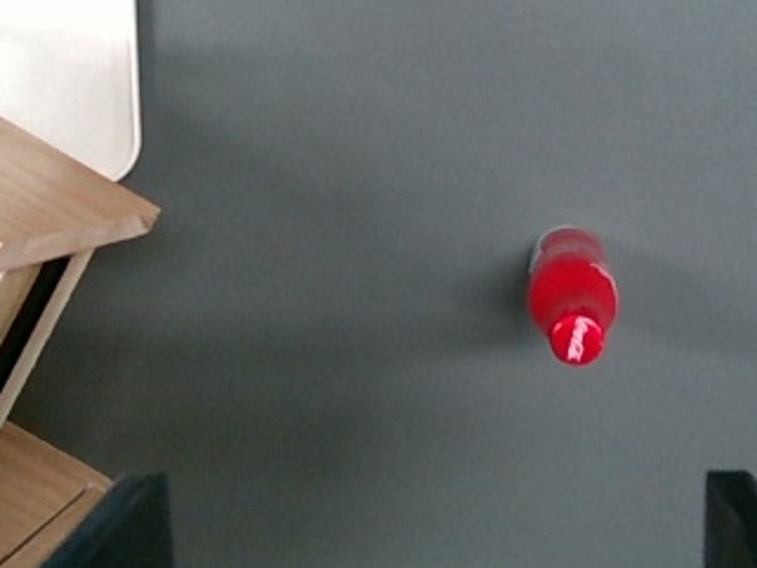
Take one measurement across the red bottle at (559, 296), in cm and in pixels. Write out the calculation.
Physical size ≈ 4.9 cm
Opposite edges: (529, 296), (616, 296)
Size in the image = 616 - 529 = 87 px
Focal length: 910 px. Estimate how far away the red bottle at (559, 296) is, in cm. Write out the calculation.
Distance = focal length × physical size / size in the image = 910 × 4.9 / 87 = 51.3 cm
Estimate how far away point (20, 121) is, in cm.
64.5
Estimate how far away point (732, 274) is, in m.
0.632
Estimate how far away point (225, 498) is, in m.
0.671
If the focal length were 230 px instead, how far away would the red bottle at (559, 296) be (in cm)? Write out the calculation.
Distance = focal length × physical size / size in the image = 230 × 4.9 / 87 = 13.0 cm
